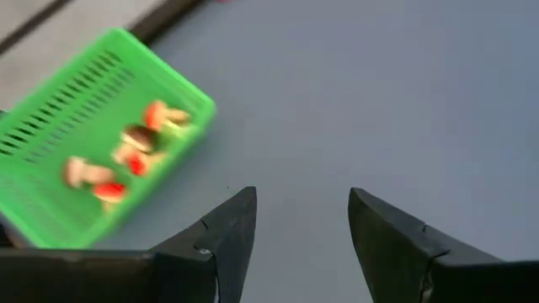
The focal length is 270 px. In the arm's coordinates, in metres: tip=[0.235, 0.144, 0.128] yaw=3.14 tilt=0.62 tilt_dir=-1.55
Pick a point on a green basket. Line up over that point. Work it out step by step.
Green basket: pixel (70, 119)
Spot straight below the gripper: (287, 216)
Gap right in the image ~ -0.189 m
Gap up in the image ~ 0.082 m
Image right, in the arm's axes = (cos(yaw), sin(yaw)) = (cos(3.14), sin(3.14)) = (-1.000, 0.002)
Image up, in the arm's axes = (-sin(yaw), cos(yaw)) = (-0.002, -1.000)
Move = gap right * image right + gap up * image up = -0.189 * (-1.000, 0.002) + 0.082 * (-0.002, -1.000) = (0.189, -0.082) m
Goal = tip + move = (0.235, 0.144) + (0.189, -0.082) = (0.424, 0.062) m
Distance to move = sqrt(0.189**2 + (-0.082)**2) = 0.206 m
Lined up before moving (within 0.02 m)? 0.206 >= 0.02, so no
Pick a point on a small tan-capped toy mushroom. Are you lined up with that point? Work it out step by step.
Small tan-capped toy mushroom: pixel (81, 172)
Spot straight below the gripper: (287, 216)
Gap right in the image ~ -0.170 m
Gap up in the image ~ 0.034 m
Image right, in the arm's axes = (cos(yaw), sin(yaw)) = (cos(3.14), sin(3.14)) = (-1.000, 0.002)
Image up, in the arm's axes = (-sin(yaw), cos(yaw)) = (-0.002, -1.000)
Move = gap right * image right + gap up * image up = -0.170 * (-1.000, 0.002) + 0.034 * (-0.002, -1.000) = (0.170, -0.034) m
Goal = tip + move = (0.235, 0.144) + (0.170, -0.034) = (0.405, 0.110) m
Distance to move = sqrt(0.170**2 + (-0.034)**2) = 0.173 m
Lined up (within 0.02 m)? 0.173 >= 0.02, so no
